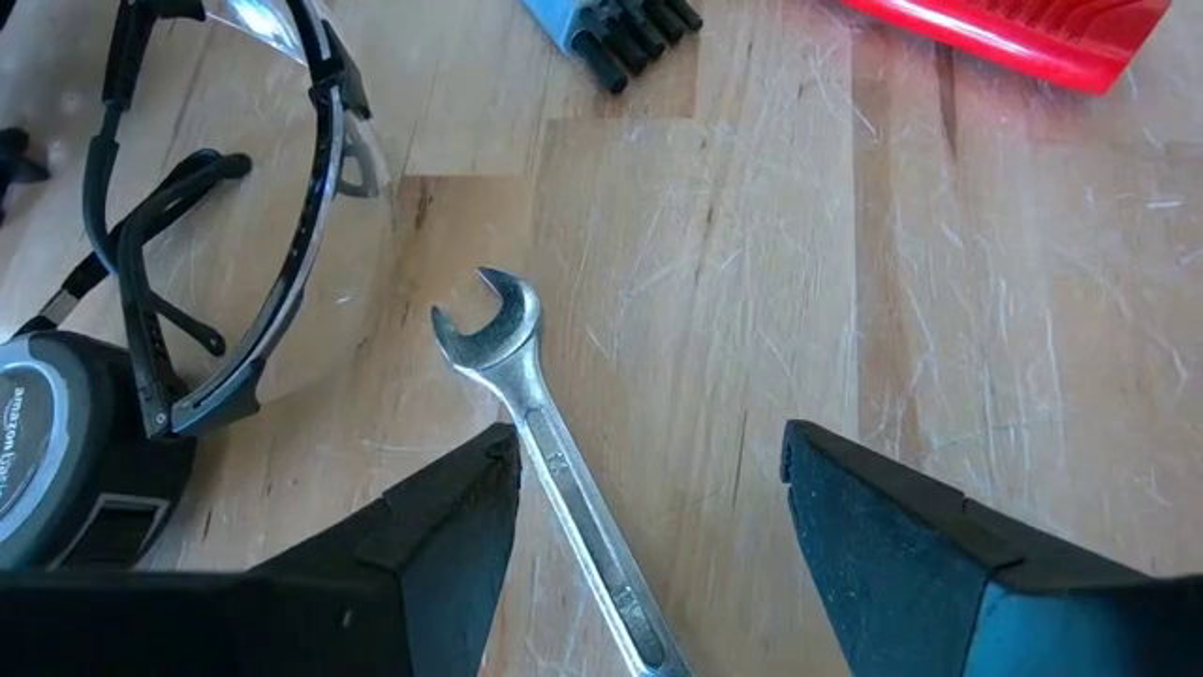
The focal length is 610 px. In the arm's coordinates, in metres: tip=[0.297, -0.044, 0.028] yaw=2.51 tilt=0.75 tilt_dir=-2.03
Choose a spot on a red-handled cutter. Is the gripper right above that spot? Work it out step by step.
Red-handled cutter: at (1066, 40)
Going straight down, the gripper lands at: (674, 483)
Offset right in the image ~ 0.102 m
Offset up in the image ~ 0.101 m
Image right, in the arm's axes = (cos(yaw), sin(yaw)) = (cos(2.51), sin(2.51)) = (-0.807, 0.590)
Image up, in the arm's axes = (-sin(yaw), cos(yaw)) = (-0.590, -0.807)
Move = offset right * image right + offset up * image up = 0.102 * (-0.807, 0.590) + 0.101 * (-0.590, -0.807) = (-0.142, -0.021) m
Target = tip + move = (0.297, -0.044) + (-0.142, -0.021) = (0.155, -0.065) m
Distance to move = sqrt((-0.142)**2 + (-0.021)**2) = 0.144 m
Lined up (within 0.02 m)? 0.144 >= 0.02, so no
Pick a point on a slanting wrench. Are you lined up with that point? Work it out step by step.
Slanting wrench: at (491, 356)
Going straight down, the gripper lands at: (674, 483)
Offset right in the image ~ -0.044 m
Offset up in the image ~ 0.032 m
Image right, in the arm's axes = (cos(yaw), sin(yaw)) = (cos(2.51), sin(2.51)) = (-0.807, 0.590)
Image up, in the arm's axes = (-sin(yaw), cos(yaw)) = (-0.590, -0.807)
Move = offset right * image right + offset up * image up = -0.044 * (-0.807, 0.590) + 0.032 * (-0.590, -0.807) = (0.017, -0.052) m
Target = tip + move = (0.297, -0.044) + (0.017, -0.052) = (0.314, -0.096) m
Distance to move = sqrt(0.017**2 + (-0.052)**2) = 0.055 m
Lined up (within 0.02 m)? 0.055 >= 0.02, so no
